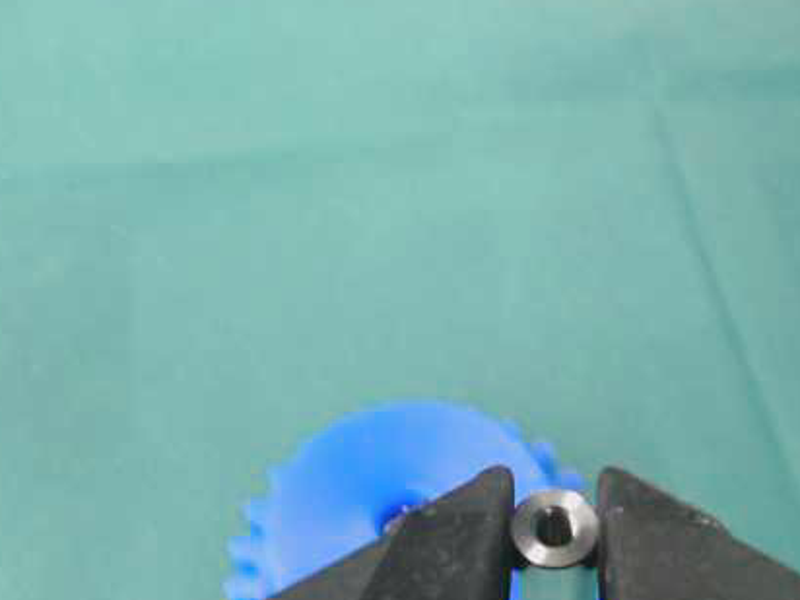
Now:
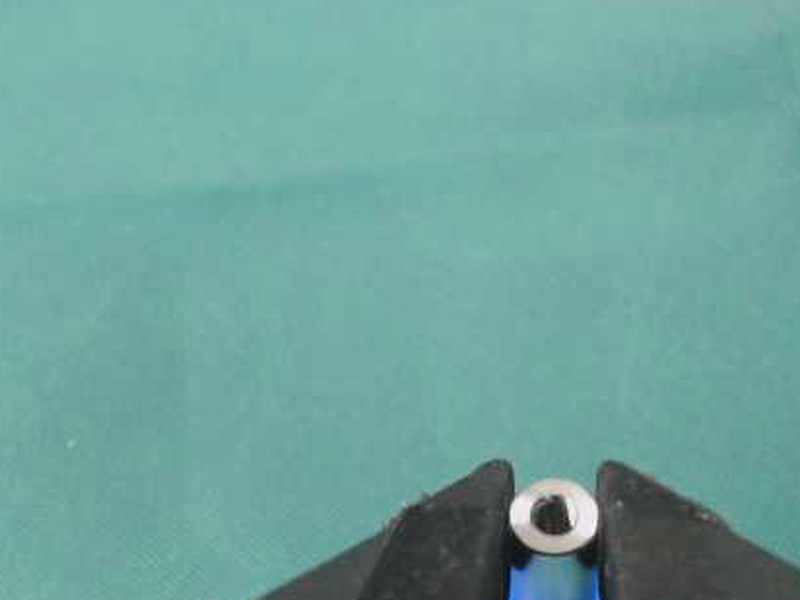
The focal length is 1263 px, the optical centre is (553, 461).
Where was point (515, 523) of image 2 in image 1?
moved
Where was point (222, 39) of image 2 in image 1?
[169, 48]
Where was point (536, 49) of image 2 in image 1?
[439, 54]
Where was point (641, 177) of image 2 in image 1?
[525, 155]
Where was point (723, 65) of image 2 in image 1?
[596, 65]
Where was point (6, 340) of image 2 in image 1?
out of view
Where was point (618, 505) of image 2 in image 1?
on the gripper
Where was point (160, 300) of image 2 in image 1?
[115, 257]
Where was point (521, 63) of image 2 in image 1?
[425, 65]
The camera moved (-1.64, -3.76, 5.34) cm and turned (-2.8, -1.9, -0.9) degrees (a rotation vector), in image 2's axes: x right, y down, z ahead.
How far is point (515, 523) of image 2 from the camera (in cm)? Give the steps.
Match in image 1: it moved, so can't triangulate
Depth ≈ 14.0 cm
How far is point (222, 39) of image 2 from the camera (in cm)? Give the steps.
Match in image 1: (169, 48)
Lens distortion: small
Without the rotation = (169, 48) rotated by (2.8, 1.9, 0.9) degrees = (215, -23)
Shift in y = -23 − 39 = -62 px
Pixels from centre = -23 − 461 = -484 px
Depth = (focal length × move down − pixels from centre × move ahead) / shift = (1263 × (-3.76) − (-484) × 5.34) / (-62) = (-4748.88 − (-2584.56)) / (-62) = -2164.32 / (-62) = 34.9 cm
